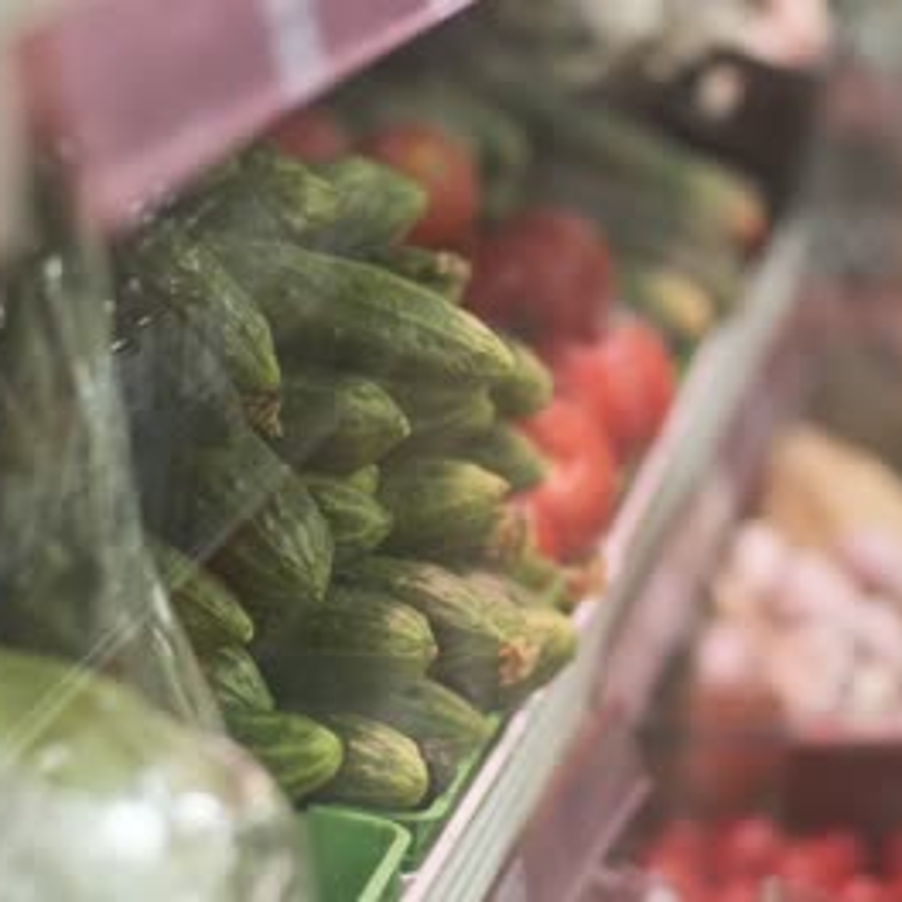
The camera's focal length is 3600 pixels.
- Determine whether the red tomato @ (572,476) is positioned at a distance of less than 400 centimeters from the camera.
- yes
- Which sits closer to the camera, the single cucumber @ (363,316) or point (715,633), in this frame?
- Should be the single cucumber @ (363,316).
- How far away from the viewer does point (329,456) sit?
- I'd say 143 centimeters.
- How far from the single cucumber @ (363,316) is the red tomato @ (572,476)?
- Approximately 25 centimeters.
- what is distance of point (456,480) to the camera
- Estimated at 149 centimeters.
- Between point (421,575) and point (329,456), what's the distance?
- 7 centimeters or so.
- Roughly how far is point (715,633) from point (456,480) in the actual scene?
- The distance is about 67 centimeters.
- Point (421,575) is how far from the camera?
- About 147 centimeters from the camera.
